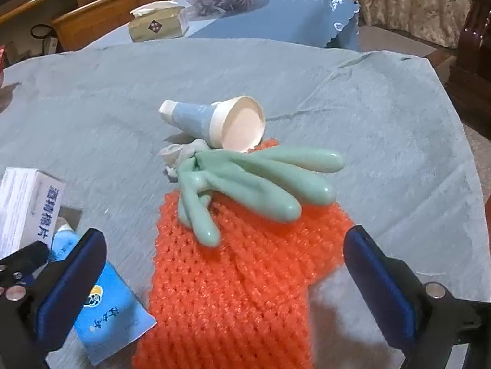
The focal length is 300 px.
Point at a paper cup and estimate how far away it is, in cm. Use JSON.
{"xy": [233, 123], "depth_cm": 23.5}
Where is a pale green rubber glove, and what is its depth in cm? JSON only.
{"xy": [271, 182], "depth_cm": 15.5}
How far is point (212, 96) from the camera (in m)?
0.363
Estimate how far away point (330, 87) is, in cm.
32.9
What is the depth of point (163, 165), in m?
0.278
